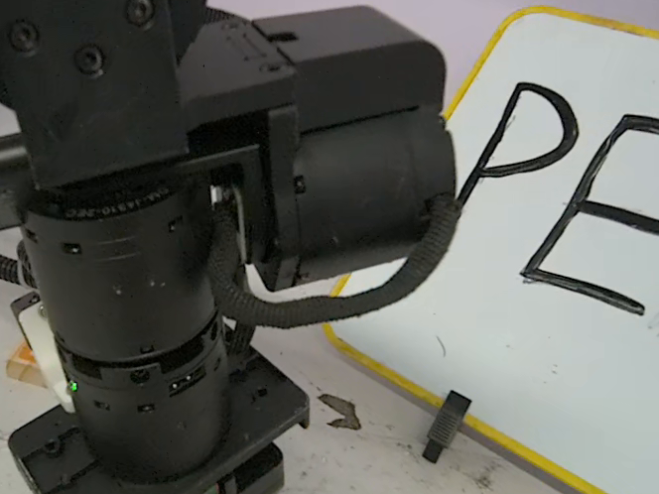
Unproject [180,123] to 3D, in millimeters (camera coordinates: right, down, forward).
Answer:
(-34, -25, 148)

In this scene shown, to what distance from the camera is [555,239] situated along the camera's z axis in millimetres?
461

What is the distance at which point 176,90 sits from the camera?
14.3 centimetres

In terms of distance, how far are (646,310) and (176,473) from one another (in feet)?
1.029

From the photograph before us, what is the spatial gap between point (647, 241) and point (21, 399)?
0.383 metres

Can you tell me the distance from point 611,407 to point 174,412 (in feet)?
0.949

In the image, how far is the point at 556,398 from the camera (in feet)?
1.365

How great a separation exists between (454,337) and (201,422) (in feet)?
0.837

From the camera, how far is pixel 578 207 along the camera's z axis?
46.8 centimetres

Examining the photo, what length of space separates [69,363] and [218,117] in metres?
0.086

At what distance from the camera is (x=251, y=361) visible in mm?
270

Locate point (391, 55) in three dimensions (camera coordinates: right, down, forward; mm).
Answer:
(13, -46, 187)

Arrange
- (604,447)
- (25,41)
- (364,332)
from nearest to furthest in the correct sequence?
(25,41) → (604,447) → (364,332)

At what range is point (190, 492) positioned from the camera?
0.220m

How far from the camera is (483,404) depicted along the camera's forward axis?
42.0 centimetres

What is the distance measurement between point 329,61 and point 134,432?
11.9 centimetres

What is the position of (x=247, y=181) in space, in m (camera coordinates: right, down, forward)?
(-0.024, -0.016, 0.183)

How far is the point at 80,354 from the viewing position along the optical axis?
0.619ft

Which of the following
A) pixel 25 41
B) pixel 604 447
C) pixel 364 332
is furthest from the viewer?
pixel 364 332

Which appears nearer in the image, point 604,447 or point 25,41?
point 25,41

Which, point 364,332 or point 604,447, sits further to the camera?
point 364,332

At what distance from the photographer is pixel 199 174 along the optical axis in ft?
0.577
